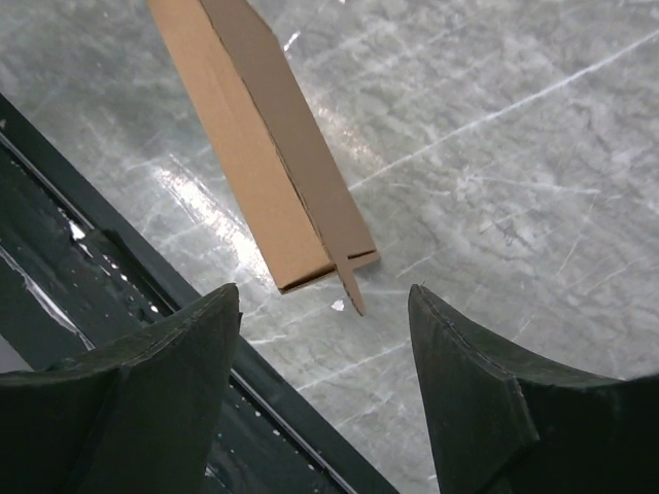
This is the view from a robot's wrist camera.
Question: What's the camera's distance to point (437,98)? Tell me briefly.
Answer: The distance from the camera to point (437,98) is 30.9 centimetres.

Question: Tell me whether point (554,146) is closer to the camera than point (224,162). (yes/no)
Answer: no

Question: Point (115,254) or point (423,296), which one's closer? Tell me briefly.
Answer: From the camera's viewpoint, the closer of point (423,296) and point (115,254) is point (423,296).

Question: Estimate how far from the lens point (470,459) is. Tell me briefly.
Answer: Point (470,459) sits 8.0 centimetres from the camera.

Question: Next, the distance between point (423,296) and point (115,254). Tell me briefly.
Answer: The vector from point (423,296) to point (115,254) has a length of 30.4 centimetres.

